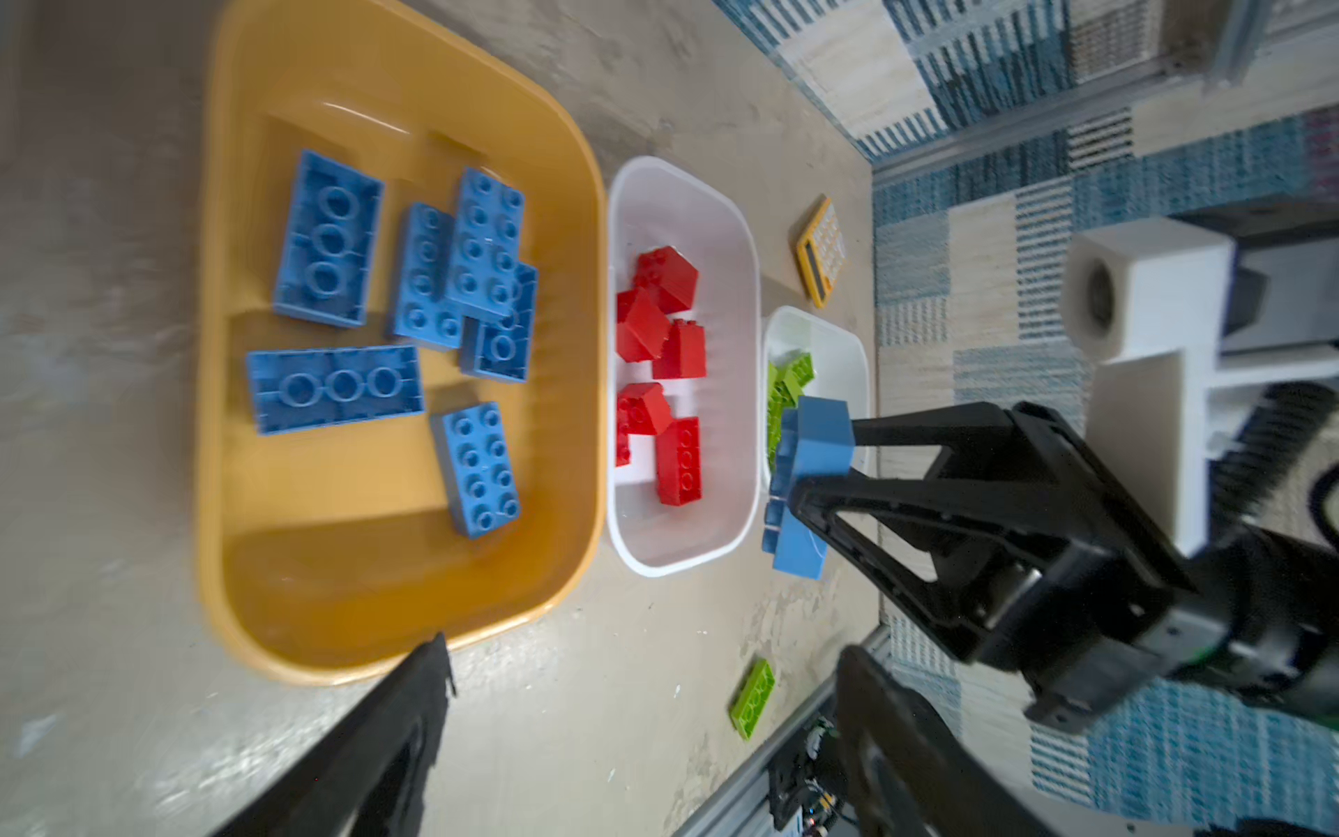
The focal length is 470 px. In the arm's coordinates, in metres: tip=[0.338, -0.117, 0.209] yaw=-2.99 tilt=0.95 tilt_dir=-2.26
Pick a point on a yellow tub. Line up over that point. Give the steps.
Yellow tub: at (337, 562)
Going straight down, the gripper lands at: (350, 551)
Gap right in the picture ≈ -0.006 m
Gap up in the picture ≈ -0.003 m
Picture right, in the arm's axes = (cos(yaw), sin(yaw)) = (cos(-2.99), sin(-2.99)) = (-0.989, -0.151)
Picture up, in the arm's axes = (-sin(yaw), cos(yaw)) = (0.151, -0.989)
Move = gap right × picture right + gap up × picture up = -0.006 × (-0.989, -0.151) + (-0.003) × (0.151, -0.989) = (0.005, 0.004) m
New position = tip + move = (0.338, -0.117) + (0.005, 0.004) = (0.343, -0.113) m
Length of the move = √(0.005² + 0.004²) = 0.006 m
Lined up before the move (within 0.02 m)? 0.006 < 0.02, so yes
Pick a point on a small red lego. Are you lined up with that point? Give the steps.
Small red lego: at (676, 443)
Going straight down, the gripper lands at: (350, 551)
Gap right in the picture ≈ 0.213 m
Gap up in the picture ≈ 0.054 m
Picture right, in the arm's axes = (cos(yaw), sin(yaw)) = (cos(-2.99), sin(-2.99)) = (-0.989, -0.151)
Picture up, in the arm's axes = (-sin(yaw), cos(yaw)) = (0.151, -0.989)
Move = gap right × picture right + gap up × picture up = 0.213 × (-0.989, -0.151) + 0.054 × (0.151, -0.989) = (-0.203, -0.086) m
New position = tip + move = (0.338, -0.117) + (-0.203, -0.086) = (0.135, -0.203) m
Length of the move = √((-0.203)² + (-0.086)²) = 0.220 m
Lined up (within 0.02 m)? 0.220 ≥ 0.02, so no
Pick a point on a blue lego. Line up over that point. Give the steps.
Blue lego: at (323, 283)
Going straight down, the gripper lands at: (350, 551)
Gap right in the picture ≈ -0.023 m
Gap up in the picture ≈ 0.113 m
Picture right, in the arm's axes = (cos(yaw), sin(yaw)) = (cos(-2.99), sin(-2.99)) = (-0.989, -0.151)
Picture up, in the arm's axes = (-sin(yaw), cos(yaw)) = (0.151, -0.989)
Move = gap right × picture right + gap up × picture up = -0.023 × (-0.989, -0.151) + 0.113 × (0.151, -0.989) = (0.040, -0.108) m
New position = tip + move = (0.338, -0.117) + (0.040, -0.108) = (0.378, -0.225) m
Length of the move = √(0.040² + (-0.108)²) = 0.115 m
Lined up before the move (within 0.02 m)? 0.115 ≥ 0.02, so no
